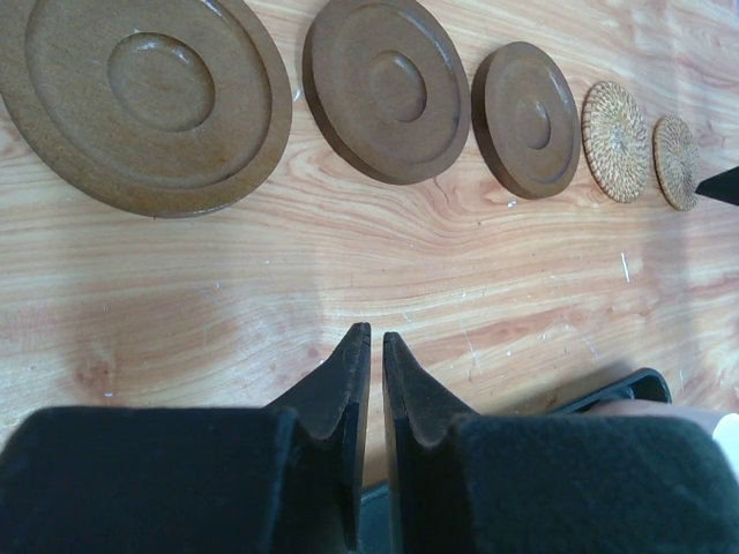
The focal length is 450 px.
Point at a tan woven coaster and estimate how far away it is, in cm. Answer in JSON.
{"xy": [614, 132], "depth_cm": 39.0}
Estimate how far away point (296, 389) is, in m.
0.092
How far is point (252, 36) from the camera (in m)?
0.201
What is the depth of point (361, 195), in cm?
24.3
